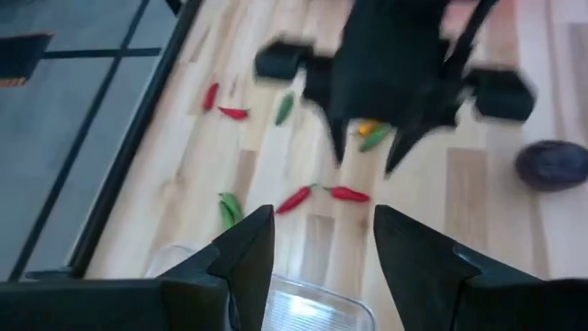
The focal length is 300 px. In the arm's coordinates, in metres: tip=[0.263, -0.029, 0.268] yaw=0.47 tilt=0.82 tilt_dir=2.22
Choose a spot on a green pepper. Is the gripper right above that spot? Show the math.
Green pepper: pixel (230, 199)
Going straight down, the gripper lands at: (351, 283)
Gap right in the image ≈ -0.161 m
Gap up in the image ≈ 0.116 m
Image right, in the arm's axes = (cos(yaw), sin(yaw)) = (cos(0.47), sin(0.47)) = (0.892, 0.453)
Image up, in the arm's axes = (-sin(yaw), cos(yaw)) = (-0.453, 0.892)
Move = gap right × image right + gap up × image up = -0.161 × (0.892, 0.453) + 0.116 × (-0.453, 0.892) = (-0.196, 0.031) m
Goal = tip + move = (0.263, -0.029) + (-0.196, 0.031) = (0.067, 0.002) m
Distance to move = √((-0.196)² + 0.031²) = 0.198 m
Lined up (within 0.02 m)? 0.198 ≥ 0.02, so no
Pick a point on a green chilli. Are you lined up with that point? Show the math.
Green chilli: pixel (287, 105)
Going straight down, the gripper lands at: (351, 283)
Gap right in the image ≈ -0.077 m
Gap up in the image ≈ 0.263 m
Image right, in the arm's axes = (cos(yaw), sin(yaw)) = (cos(0.47), sin(0.47)) = (0.892, 0.453)
Image up, in the arm's axes = (-sin(yaw), cos(yaw)) = (-0.453, 0.892)
Move = gap right × image right + gap up × image up = -0.077 × (0.892, 0.453) + 0.263 × (-0.453, 0.892) = (-0.188, 0.200) m
Goal = tip + move = (0.263, -0.029) + (-0.188, 0.200) = (0.075, 0.171) m
Distance to move = √((-0.188)² + 0.200²) = 0.274 m
Lined up (within 0.02 m)? 0.274 ≥ 0.02, so no
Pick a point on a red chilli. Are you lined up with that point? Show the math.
Red chilli: pixel (237, 114)
Going straight down, the gripper lands at: (351, 283)
Gap right in the image ≈ -0.160 m
Gap up in the image ≈ 0.259 m
Image right, in the arm's axes = (cos(yaw), sin(yaw)) = (cos(0.47), sin(0.47)) = (0.892, 0.453)
Image up, in the arm's axes = (-sin(yaw), cos(yaw)) = (-0.453, 0.892)
Move = gap right × image right + gap up × image up = -0.160 × (0.892, 0.453) + 0.259 × (-0.453, 0.892) = (-0.260, 0.159) m
Goal = tip + move = (0.263, -0.029) + (-0.260, 0.159) = (0.003, 0.130) m
Distance to move = √((-0.260)² + 0.159²) = 0.305 m
Lined up (within 0.02 m)? 0.305 ≥ 0.02, so no
